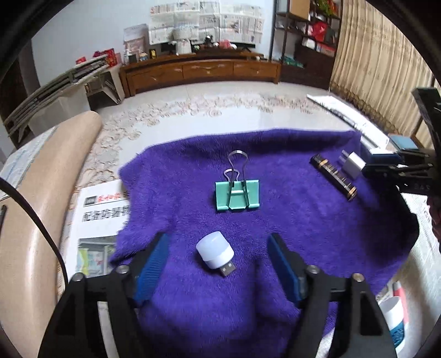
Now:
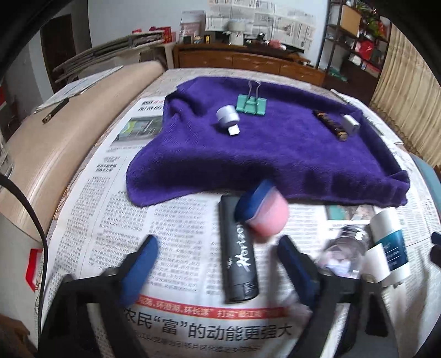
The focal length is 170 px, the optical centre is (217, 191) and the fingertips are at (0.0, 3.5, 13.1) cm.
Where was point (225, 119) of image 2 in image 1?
[215, 262]
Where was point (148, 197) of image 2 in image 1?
out of view
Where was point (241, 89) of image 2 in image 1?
[212, 156]
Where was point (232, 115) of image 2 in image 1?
[223, 256]
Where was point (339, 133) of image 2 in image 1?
[350, 192]
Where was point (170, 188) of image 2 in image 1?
out of view
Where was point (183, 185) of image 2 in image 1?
out of view
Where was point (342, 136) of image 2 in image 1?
[353, 195]
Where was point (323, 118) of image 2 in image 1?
[327, 169]
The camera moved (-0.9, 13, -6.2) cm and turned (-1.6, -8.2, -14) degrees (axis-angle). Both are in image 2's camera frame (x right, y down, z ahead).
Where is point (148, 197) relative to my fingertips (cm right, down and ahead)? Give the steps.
Match in image 1: out of view, so can't triangulate
Depth by eye ≈ 13.6 cm
Right of the camera ≈ -5.9 cm
Down from the camera ≈ 0.5 cm
From the fingertips = (right, down, depth) - fingertips = (-5.9, 0.5, 13.6) - (0.0, 3.5, 13.1) = (-5.9, -3.0, 0.5) cm
Would the fingertips close on that exact spot? no
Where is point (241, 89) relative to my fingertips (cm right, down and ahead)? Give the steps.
Match in image 1: (212, 156)
Lens distortion: too large to triangulate
Depth by eye ≈ 24.9 cm
Right of the camera ≈ 4.0 cm
Down from the camera ≈ -17.4 cm
From the fingertips = (right, down, depth) - fingertips = (4.0, -17.4, 24.9) - (0.0, 3.5, 13.1) = (4.0, -20.9, 11.8) cm
Would the fingertips close on that exact spot? no
